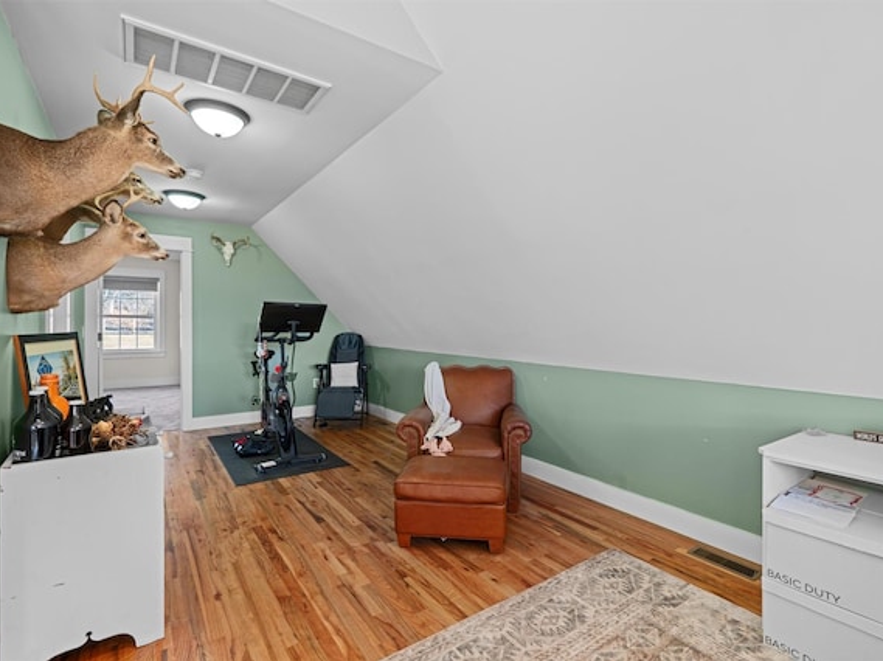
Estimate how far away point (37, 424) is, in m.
1.747
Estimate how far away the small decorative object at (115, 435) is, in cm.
194.2
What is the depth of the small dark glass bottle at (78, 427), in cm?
183.7
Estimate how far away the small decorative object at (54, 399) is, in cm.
186.3
